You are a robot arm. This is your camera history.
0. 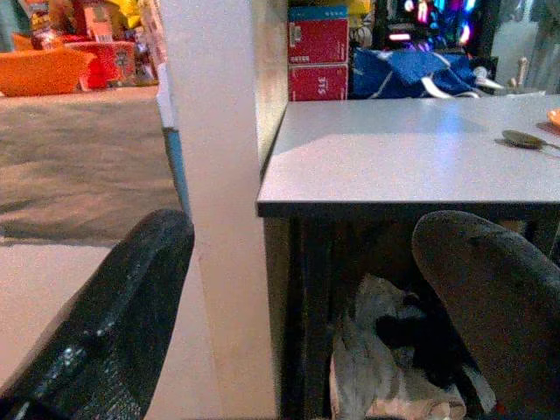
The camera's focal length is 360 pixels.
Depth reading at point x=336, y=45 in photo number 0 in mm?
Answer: Around 895 millimetres
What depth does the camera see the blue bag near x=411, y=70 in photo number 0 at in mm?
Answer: Around 979 millimetres
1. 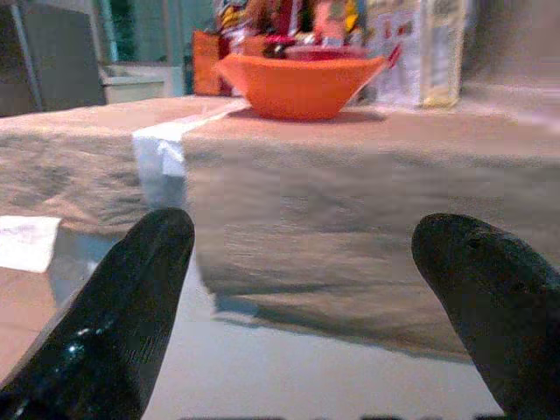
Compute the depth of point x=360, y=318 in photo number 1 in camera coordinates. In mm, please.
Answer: Around 314 millimetres
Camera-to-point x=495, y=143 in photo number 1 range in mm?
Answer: Around 257 millimetres
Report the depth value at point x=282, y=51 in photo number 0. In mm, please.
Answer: Around 740 millimetres
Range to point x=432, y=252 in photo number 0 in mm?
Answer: Around 97 millimetres
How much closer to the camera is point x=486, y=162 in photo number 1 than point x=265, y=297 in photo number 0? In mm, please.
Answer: 271 millimetres
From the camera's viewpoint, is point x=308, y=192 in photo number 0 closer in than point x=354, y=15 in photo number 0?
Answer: Yes
